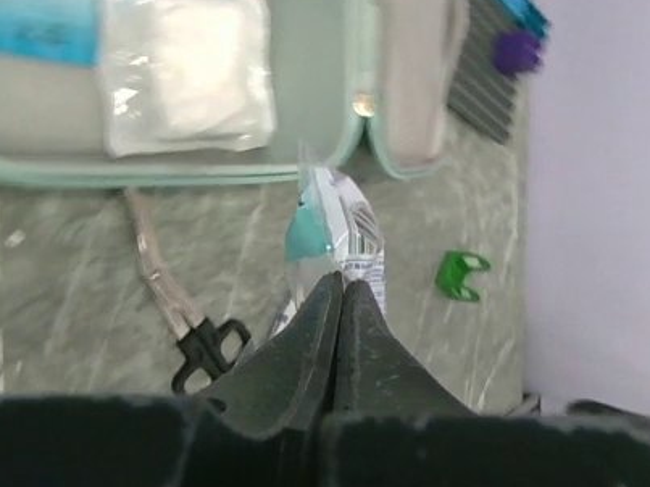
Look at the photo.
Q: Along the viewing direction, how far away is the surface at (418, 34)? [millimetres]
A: 430 millimetres
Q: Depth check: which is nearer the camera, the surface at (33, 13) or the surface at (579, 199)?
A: the surface at (33, 13)
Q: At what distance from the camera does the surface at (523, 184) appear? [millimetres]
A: 737 millimetres
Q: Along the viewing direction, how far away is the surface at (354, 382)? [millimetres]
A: 85 millimetres
